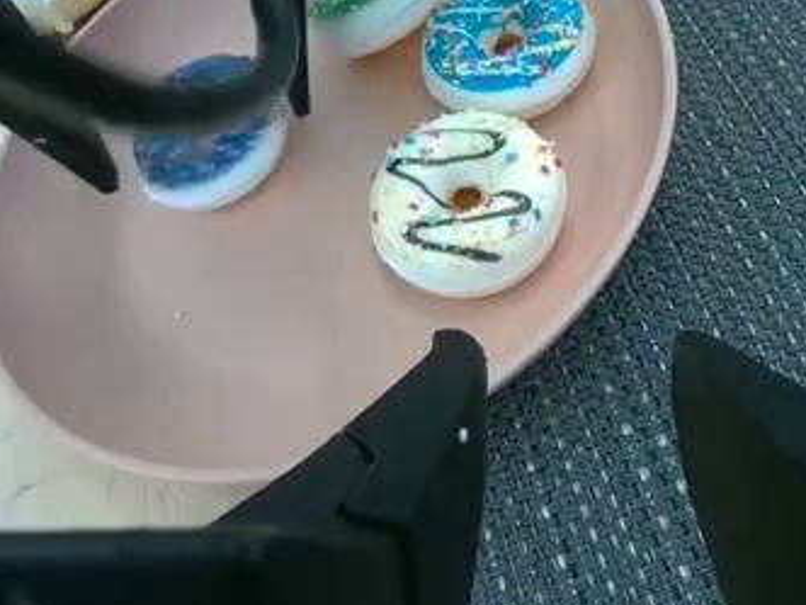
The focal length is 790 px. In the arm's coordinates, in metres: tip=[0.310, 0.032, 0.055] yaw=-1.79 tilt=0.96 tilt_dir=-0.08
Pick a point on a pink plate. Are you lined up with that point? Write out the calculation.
Pink plate: at (42, 343)
Going straight down, the gripper lands at: (623, 493)
Offset right in the picture ≈ -0.141 m
Offset up in the picture ≈ 0.040 m
Picture right, in the arm's axes = (cos(yaw), sin(yaw)) = (cos(-1.79), sin(-1.79)) = (-0.217, -0.976)
Picture up, in the arm's axes = (-sin(yaw), cos(yaw)) = (0.976, -0.217)
Move = offset right × picture right + offset up × picture up = -0.141 × (-0.217, -0.976) + 0.040 × (0.976, -0.217) = (0.070, 0.129) m
New position = tip + move = (0.310, 0.032) + (0.070, 0.129) = (0.380, 0.161) m
Distance to move = √(0.070² + 0.129²) = 0.147 m
Lined up (within 0.02 m)? 0.147 ≥ 0.02, so no
